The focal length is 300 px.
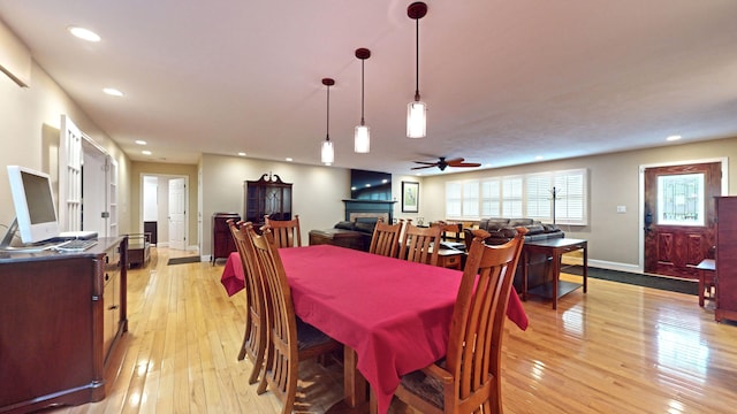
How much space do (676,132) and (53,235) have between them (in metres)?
7.08

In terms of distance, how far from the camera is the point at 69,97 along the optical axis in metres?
3.01

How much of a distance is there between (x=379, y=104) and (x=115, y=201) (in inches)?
175

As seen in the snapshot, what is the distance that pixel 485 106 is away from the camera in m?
3.25

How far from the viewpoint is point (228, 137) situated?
15.6ft

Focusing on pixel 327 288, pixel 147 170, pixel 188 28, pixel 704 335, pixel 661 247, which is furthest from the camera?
pixel 147 170

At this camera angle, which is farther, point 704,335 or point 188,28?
point 704,335

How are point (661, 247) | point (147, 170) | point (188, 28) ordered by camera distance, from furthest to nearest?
point (147, 170)
point (661, 247)
point (188, 28)

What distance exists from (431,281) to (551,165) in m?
6.53

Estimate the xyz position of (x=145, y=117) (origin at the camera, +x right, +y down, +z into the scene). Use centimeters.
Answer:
(-281, -112, 374)

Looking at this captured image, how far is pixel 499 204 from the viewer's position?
312 inches

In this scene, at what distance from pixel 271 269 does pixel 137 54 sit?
199cm

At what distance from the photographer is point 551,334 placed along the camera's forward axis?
2805mm

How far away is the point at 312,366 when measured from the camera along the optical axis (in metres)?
2.26

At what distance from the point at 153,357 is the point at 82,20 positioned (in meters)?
2.36

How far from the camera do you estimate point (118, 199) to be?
510 cm

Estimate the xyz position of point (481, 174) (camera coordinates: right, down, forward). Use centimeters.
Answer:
(318, -92, 834)

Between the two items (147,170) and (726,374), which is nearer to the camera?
(726,374)

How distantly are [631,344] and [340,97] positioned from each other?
11.4ft

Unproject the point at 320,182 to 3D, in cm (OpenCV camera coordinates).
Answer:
(-126, -65, 785)

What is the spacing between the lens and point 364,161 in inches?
280

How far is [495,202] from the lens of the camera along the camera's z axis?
8.02m

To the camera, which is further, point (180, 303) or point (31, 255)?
point (180, 303)
